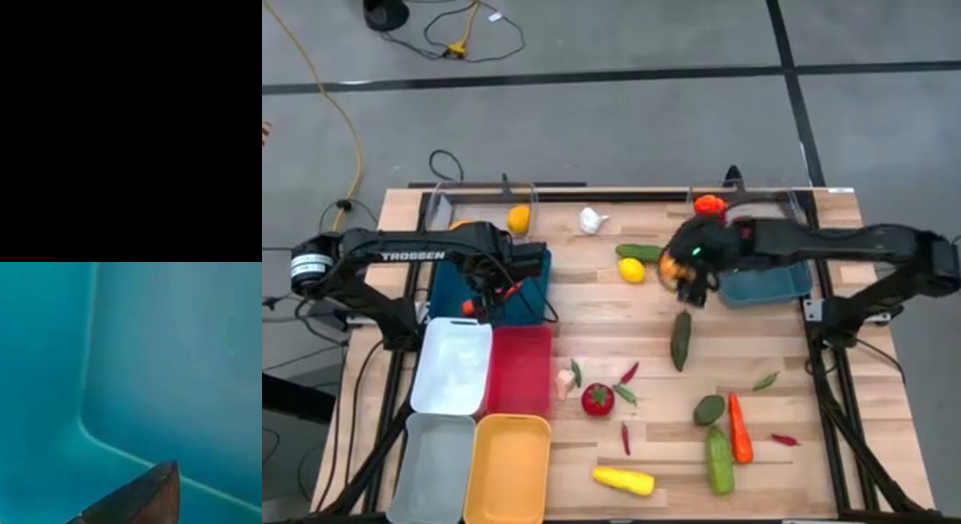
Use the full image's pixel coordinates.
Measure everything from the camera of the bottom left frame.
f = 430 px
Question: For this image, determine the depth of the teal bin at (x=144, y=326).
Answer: 0.209 meters from the camera.

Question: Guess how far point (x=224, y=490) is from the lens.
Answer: It's about 0.237 meters away.

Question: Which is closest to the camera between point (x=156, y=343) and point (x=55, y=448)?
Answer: Point (x=156, y=343) is closer.

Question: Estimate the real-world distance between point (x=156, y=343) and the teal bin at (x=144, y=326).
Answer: Just about 0.010 meters.

